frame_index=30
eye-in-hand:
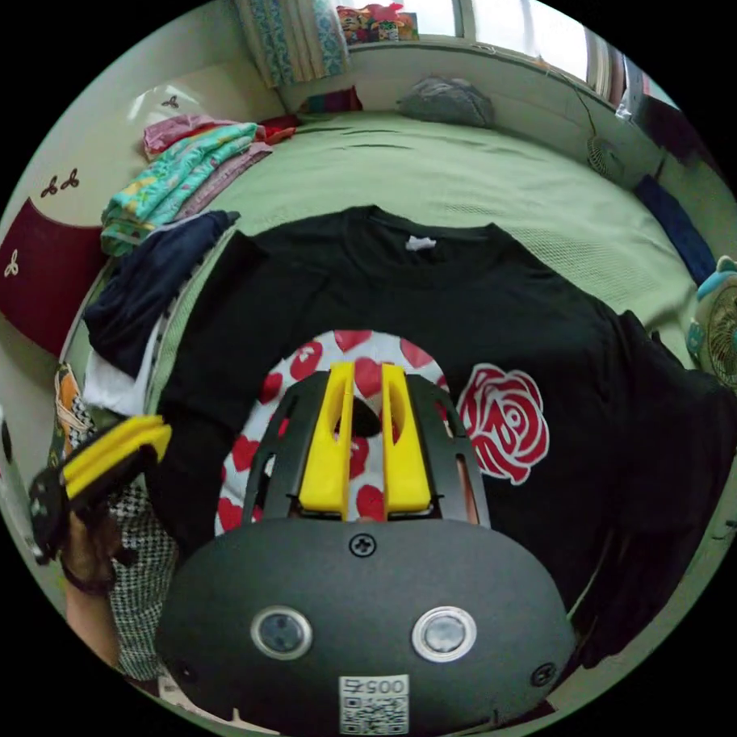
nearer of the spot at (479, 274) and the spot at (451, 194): The spot at (479, 274).
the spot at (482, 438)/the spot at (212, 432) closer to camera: The spot at (482, 438).
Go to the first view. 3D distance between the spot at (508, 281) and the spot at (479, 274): 0.038 m.
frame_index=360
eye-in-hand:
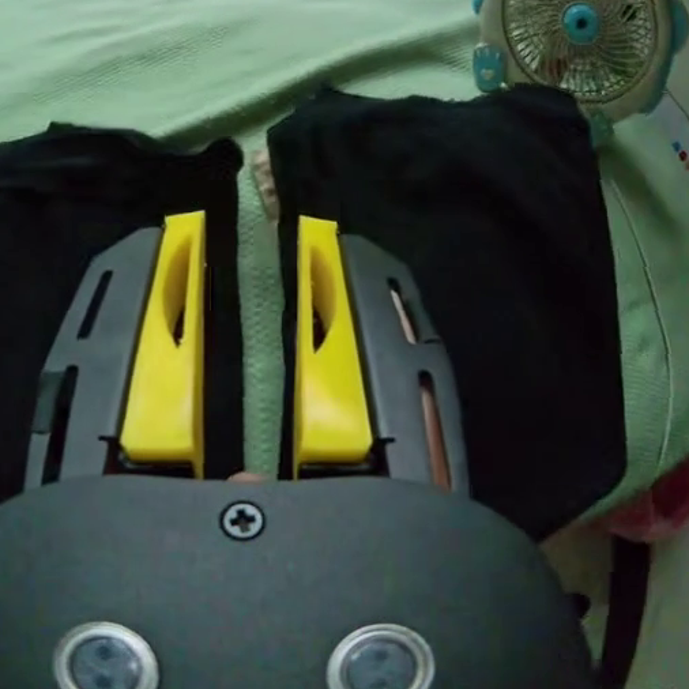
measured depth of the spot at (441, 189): 0.232 m.
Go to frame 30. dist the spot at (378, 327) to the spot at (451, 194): 0.296 m.
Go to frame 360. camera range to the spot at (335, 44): 0.375 m.
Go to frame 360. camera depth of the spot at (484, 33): 0.387 m.
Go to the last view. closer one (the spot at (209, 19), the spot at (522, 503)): The spot at (522, 503).
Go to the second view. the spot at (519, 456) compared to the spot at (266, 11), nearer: The spot at (519, 456).
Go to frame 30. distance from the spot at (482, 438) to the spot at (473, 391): 0.043 m.
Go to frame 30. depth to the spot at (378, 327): 0.217 m.
